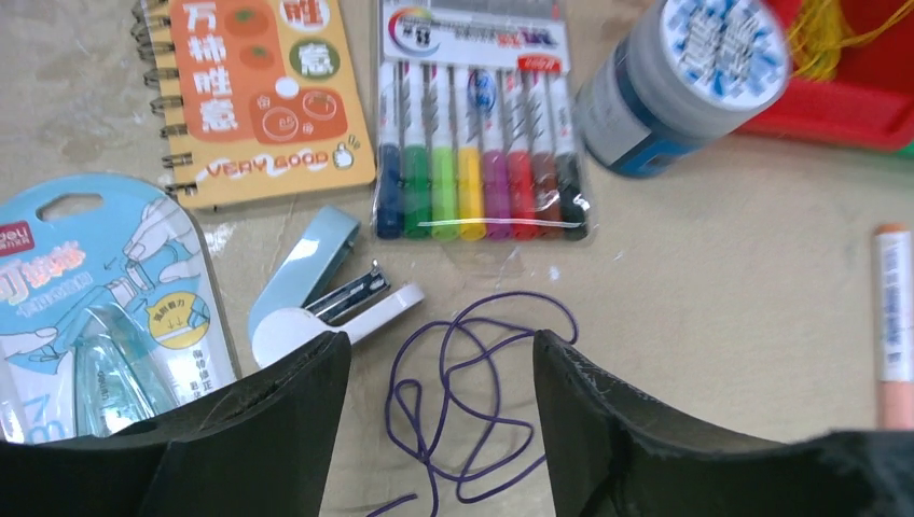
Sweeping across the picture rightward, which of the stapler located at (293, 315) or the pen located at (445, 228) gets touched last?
the pen
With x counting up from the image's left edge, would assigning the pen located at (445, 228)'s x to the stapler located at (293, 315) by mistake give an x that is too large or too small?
too large
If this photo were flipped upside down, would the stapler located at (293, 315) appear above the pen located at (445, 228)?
yes
